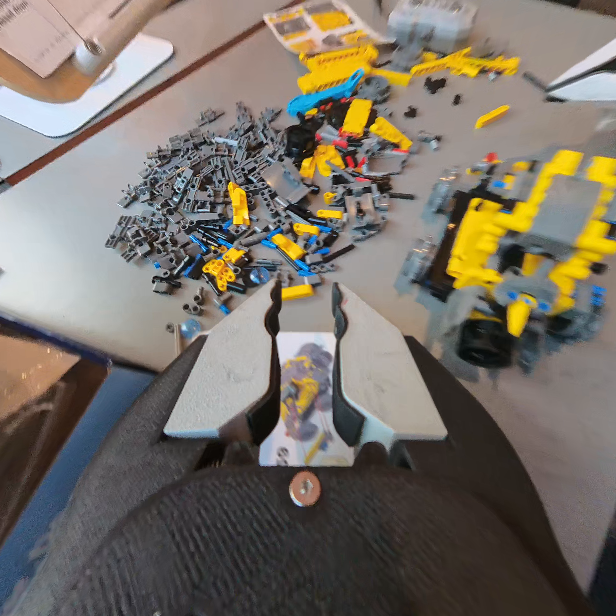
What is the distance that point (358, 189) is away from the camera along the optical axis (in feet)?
0.80

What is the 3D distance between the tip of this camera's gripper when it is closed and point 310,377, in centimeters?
8.0

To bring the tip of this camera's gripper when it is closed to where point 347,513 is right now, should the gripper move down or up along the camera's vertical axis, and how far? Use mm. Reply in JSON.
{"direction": "down", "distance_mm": 52}

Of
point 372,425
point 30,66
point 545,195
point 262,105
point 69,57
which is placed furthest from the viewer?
point 262,105

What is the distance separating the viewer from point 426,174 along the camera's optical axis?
0.879 feet

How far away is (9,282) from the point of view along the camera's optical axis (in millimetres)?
240

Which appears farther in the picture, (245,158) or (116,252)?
(245,158)

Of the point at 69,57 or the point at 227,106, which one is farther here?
the point at 227,106

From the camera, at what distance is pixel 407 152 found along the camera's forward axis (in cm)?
27.6

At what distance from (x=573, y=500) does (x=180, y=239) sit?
348 mm

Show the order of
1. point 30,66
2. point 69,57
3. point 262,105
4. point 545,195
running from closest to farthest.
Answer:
point 545,195, point 30,66, point 69,57, point 262,105

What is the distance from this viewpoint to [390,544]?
43mm

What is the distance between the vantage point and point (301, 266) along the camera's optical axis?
0.745 feet

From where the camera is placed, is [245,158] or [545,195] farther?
[245,158]

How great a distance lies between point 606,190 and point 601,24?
460 millimetres

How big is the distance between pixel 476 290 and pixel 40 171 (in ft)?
1.50

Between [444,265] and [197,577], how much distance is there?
0.707ft

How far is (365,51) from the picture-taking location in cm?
33.2

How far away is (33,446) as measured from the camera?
0.14 metres

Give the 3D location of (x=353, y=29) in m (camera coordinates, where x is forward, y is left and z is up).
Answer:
(0.380, -0.066, 0.409)

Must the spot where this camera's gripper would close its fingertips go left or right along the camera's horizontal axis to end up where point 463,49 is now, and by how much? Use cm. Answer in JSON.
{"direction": "right", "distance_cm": 19.9}

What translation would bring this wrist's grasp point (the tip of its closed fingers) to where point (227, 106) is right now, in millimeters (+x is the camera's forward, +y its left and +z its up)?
(175, 101, 240)

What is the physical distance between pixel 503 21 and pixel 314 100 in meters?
0.32

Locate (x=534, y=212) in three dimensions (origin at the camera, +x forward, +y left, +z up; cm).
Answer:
(14.5, -12.7, 5.3)

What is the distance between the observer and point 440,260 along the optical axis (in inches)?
7.97

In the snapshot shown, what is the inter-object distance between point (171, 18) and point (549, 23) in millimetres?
567

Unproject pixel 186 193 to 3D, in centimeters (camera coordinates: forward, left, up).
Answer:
(26.6, 12.5, 11.8)
